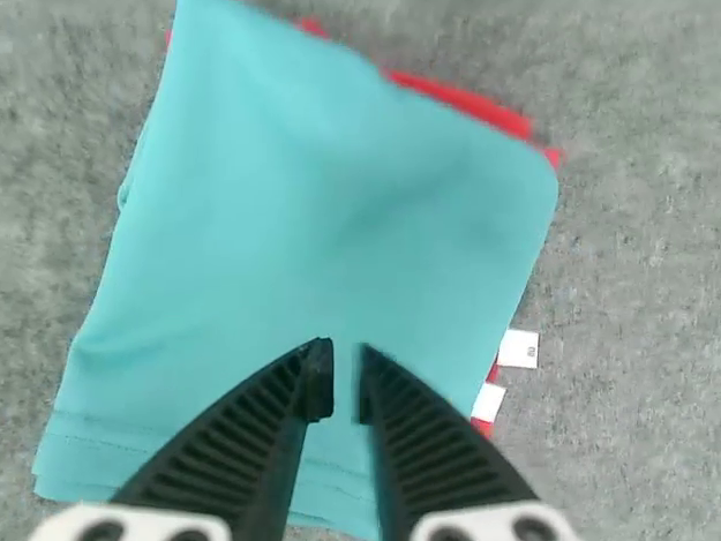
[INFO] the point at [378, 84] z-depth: 17.9 centimeters
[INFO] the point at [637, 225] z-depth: 25.7 centimeters
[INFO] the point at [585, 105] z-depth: 24.6 centimeters
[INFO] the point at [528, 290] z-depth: 24.6 centimeters
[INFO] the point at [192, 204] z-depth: 17.5 centimeters
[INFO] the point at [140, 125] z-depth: 20.0 centimeters
